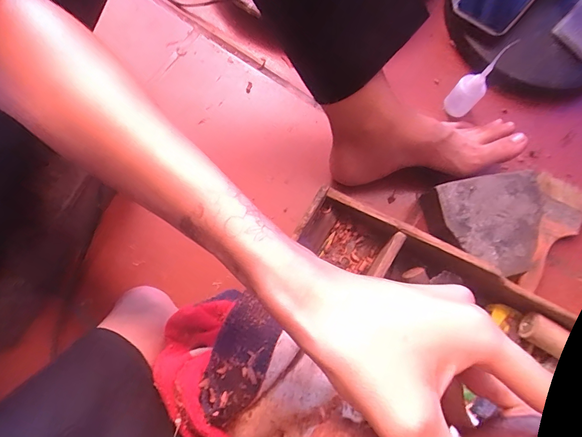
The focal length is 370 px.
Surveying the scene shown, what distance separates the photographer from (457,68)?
1.613 feet

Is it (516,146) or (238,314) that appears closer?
(238,314)

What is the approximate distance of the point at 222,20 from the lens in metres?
0.548

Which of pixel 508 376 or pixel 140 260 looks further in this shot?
pixel 140 260

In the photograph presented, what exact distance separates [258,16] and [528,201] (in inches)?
16.14

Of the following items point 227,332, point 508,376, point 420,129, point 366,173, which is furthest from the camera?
point 366,173

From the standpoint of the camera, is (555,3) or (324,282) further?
(555,3)

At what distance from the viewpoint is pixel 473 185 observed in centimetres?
42.4

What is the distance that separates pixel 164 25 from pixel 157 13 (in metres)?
0.020

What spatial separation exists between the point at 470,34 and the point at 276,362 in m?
0.472

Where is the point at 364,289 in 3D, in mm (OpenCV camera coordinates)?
(37, 36, 189)

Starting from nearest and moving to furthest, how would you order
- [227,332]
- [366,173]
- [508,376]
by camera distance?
1. [508,376]
2. [227,332]
3. [366,173]

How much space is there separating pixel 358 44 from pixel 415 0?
0.111 meters

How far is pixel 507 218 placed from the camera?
16.43 inches

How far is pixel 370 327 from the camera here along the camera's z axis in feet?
0.575

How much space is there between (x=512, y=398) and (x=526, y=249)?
254 mm

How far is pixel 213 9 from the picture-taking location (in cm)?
54.4

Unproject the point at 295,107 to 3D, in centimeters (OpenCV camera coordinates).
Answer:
(0.7, -15.4, 51.4)

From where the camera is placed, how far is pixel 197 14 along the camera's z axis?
54.4cm

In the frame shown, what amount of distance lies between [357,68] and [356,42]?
0.040 m

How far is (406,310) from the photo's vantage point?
179 millimetres

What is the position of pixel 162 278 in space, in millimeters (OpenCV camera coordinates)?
(-164, 77, 476)

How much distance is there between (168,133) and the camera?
0.210 meters
